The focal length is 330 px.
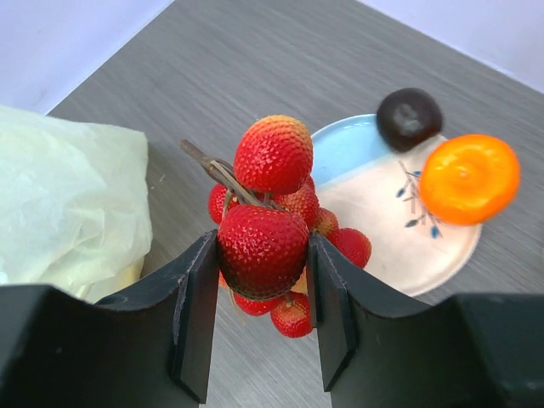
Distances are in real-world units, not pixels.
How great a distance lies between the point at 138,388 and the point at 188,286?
3.0 centimetres

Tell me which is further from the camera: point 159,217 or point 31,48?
point 31,48

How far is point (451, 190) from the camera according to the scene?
0.291m

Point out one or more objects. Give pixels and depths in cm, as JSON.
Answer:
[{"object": "plate", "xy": [382, 182], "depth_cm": 36.1}, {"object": "dark round fruit", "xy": [408, 117], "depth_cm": 32.1}]

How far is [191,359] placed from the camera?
92mm

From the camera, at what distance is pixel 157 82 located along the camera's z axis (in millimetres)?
488

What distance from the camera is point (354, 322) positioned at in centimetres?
7.5

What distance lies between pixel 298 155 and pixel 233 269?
60 mm

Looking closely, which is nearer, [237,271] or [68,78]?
[237,271]

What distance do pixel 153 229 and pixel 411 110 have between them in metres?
0.319

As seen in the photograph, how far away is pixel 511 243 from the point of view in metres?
0.323

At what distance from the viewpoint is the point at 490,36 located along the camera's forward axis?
366 mm

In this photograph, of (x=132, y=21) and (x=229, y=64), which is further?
(x=132, y=21)

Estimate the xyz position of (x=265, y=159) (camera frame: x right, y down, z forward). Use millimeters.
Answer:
(-3, -20, 150)

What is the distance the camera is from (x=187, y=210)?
40.8cm

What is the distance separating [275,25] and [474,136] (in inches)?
12.73

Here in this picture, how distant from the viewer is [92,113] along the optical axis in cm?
49.4

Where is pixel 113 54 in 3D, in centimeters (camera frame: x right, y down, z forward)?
(-25.5, -23.8, 52.7)
